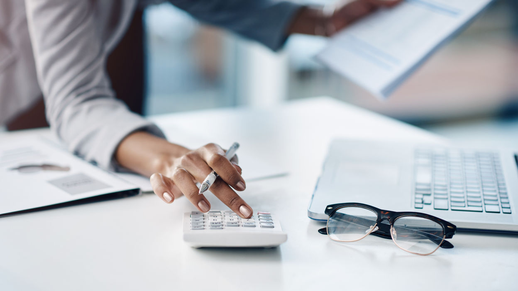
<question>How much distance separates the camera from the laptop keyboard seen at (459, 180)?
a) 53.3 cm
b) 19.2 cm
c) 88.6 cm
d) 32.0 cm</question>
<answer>c</answer>
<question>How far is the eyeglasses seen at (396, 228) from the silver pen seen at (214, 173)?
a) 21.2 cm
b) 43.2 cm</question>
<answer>a</answer>
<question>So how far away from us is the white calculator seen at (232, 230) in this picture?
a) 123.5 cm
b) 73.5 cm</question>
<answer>b</answer>
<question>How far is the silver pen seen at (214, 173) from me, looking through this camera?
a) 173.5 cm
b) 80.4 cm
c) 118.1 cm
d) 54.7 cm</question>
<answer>b</answer>
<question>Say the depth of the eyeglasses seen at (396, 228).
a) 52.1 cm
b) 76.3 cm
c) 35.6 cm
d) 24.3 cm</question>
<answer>b</answer>
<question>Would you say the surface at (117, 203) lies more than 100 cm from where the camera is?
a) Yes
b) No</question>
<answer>b</answer>
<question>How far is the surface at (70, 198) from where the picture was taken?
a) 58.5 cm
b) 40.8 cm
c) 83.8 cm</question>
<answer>c</answer>
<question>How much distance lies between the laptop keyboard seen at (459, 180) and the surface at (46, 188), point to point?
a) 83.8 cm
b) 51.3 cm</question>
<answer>b</answer>
